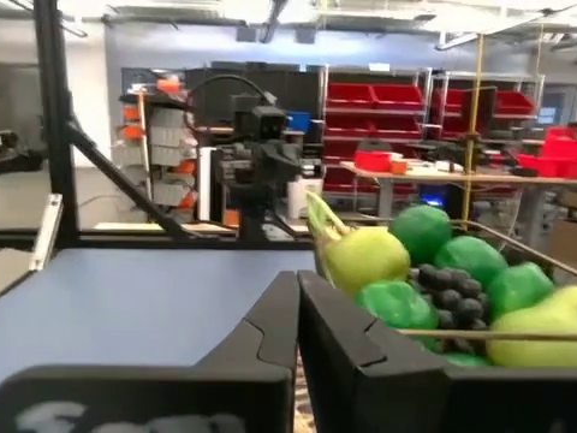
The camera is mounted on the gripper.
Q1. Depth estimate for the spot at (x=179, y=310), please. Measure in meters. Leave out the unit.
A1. 0.503

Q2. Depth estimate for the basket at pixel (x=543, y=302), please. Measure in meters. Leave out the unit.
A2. 0.312

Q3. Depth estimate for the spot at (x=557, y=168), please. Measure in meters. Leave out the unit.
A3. 2.414

